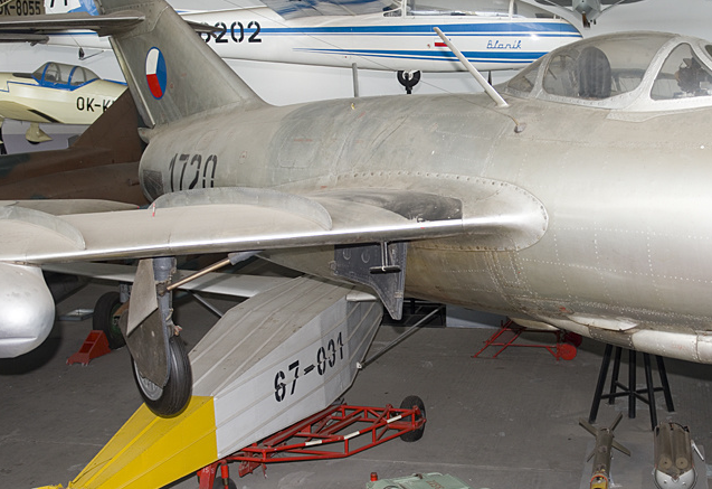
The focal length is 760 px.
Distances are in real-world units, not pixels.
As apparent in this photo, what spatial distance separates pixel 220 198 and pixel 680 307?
2.98 meters

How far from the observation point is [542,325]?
17.4 ft

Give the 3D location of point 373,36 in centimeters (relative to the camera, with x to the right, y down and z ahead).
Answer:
(36, -379, 1407)

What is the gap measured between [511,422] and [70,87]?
53.6ft

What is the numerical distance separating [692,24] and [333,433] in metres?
14.2

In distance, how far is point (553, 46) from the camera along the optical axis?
13.4m

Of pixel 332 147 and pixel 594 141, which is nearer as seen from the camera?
pixel 594 141

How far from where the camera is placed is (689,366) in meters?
8.68

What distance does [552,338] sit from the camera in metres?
9.95

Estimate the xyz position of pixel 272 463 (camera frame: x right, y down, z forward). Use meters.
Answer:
(-0.72, 1.96, 7.04)

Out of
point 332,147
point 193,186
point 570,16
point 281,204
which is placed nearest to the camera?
point 281,204

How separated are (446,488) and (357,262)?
163cm

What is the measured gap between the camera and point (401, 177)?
17.6 feet

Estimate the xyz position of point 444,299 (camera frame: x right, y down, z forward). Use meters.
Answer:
(0.65, 0.40, 5.52)

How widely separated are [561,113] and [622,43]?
611mm

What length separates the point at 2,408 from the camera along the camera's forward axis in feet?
28.6

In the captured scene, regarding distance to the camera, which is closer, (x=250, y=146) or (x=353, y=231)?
(x=353, y=231)

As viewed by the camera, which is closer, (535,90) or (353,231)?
(353,231)

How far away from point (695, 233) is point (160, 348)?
3332mm

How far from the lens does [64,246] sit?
163 inches

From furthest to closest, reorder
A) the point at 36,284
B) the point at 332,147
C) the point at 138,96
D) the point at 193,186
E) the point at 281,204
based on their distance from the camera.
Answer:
the point at 138,96 > the point at 193,186 > the point at 332,147 > the point at 281,204 > the point at 36,284

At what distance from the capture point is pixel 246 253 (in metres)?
5.03

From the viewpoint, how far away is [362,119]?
6.11m
